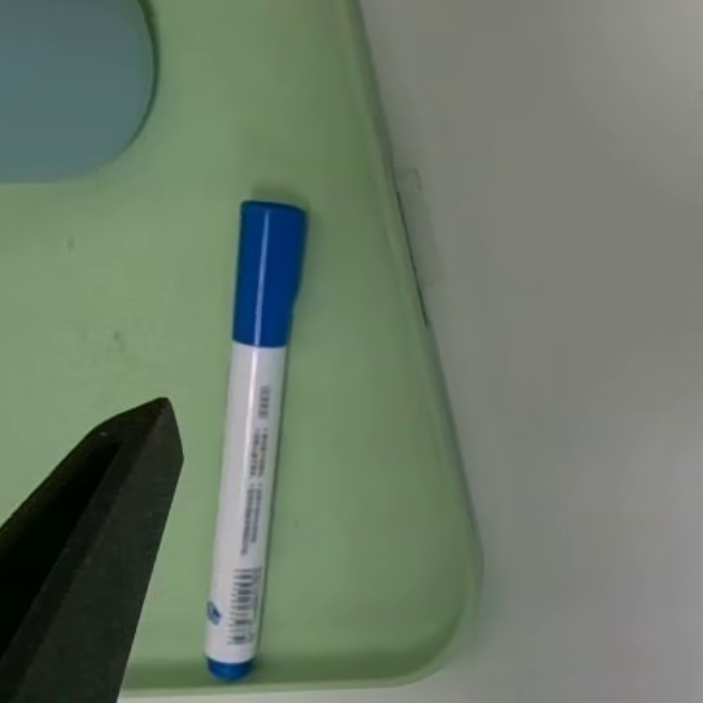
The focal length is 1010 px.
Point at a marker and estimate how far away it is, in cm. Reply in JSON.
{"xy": [270, 222], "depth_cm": 26.7}
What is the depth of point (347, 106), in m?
0.267
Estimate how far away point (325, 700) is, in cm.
31.9
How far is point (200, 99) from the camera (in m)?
0.283
